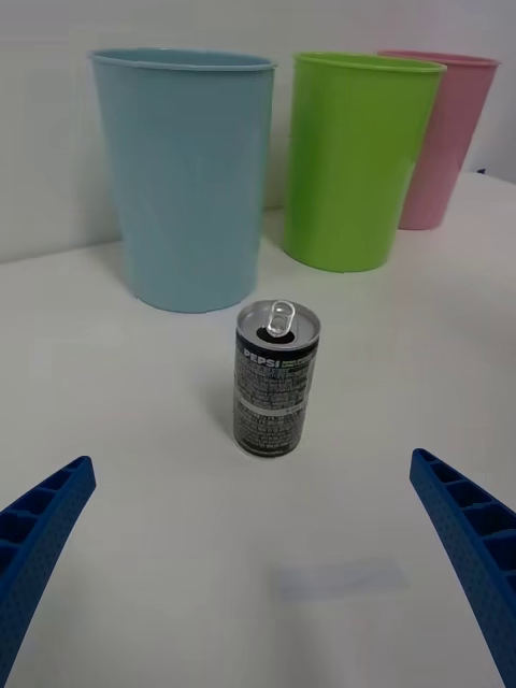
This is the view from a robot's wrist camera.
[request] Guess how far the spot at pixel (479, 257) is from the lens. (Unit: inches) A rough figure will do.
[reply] about 23 inches
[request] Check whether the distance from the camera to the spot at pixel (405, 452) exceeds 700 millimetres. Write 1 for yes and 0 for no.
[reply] 0
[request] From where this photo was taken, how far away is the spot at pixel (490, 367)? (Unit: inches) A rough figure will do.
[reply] about 15 inches
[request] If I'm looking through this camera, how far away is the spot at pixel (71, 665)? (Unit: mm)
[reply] about 201 millimetres
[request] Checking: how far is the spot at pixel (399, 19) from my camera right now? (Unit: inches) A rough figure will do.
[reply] about 24 inches
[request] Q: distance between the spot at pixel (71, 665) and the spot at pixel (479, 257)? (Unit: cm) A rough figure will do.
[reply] about 62 centimetres
